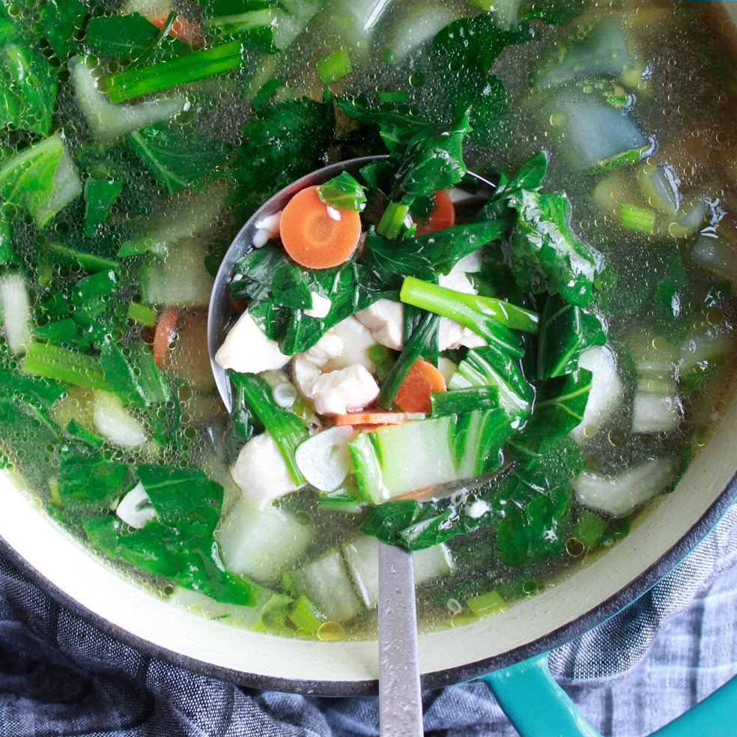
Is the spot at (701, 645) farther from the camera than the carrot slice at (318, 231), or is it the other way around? The spot at (701, 645) is further.
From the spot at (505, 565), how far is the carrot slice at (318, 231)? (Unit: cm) It's about 11.4 cm.
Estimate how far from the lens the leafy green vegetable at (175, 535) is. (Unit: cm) It's roughly 37.5 cm from the lens.
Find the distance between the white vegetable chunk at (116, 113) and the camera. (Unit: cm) I'd estimate 37.2 cm.
